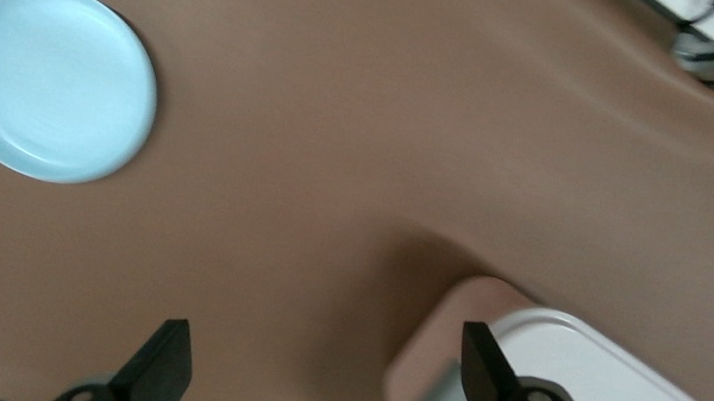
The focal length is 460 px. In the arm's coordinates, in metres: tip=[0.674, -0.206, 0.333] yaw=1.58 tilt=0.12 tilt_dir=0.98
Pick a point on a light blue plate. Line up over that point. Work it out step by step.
Light blue plate: at (63, 79)
Going straight down, the gripper lands at: (314, 183)
Error right in the picture ≈ -0.242 m
Error up in the picture ≈ 0.114 m
Picture right, in the arm's axes = (cos(yaw), sin(yaw)) = (cos(1.58), sin(1.58)) = (-0.009, 1.000)
Picture up, in the arm's axes = (-sin(yaw), cos(yaw)) = (-1.000, -0.009)
Move = error right × picture right + error up × picture up = -0.242 × (-0.009, 1.000) + 0.114 × (-1.000, -0.009) = (-0.112, -0.243) m
New position = tip + move = (0.674, -0.206) + (-0.112, -0.243) = (0.562, -0.449) m
Distance to move = √((-0.112)² + (-0.243)²) = 0.268 m
Lined up already (within 0.02 m)? 0.268 ≥ 0.02, so no
